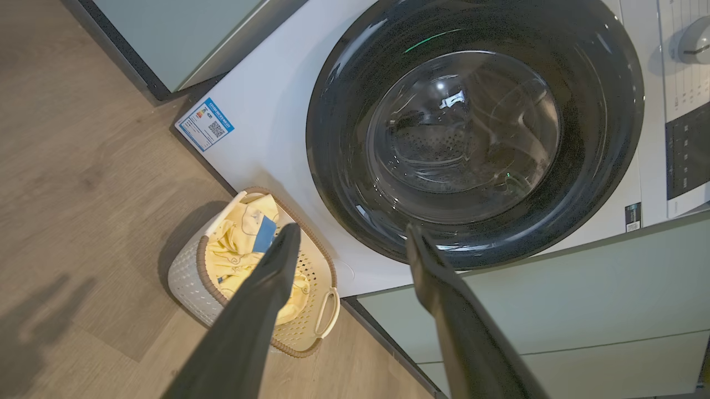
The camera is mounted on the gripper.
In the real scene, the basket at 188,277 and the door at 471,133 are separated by 19.8 inches, point to point.
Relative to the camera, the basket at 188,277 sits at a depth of 15.9 inches.
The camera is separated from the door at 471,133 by 17.8 inches.
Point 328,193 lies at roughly 20.1 inches from the camera.
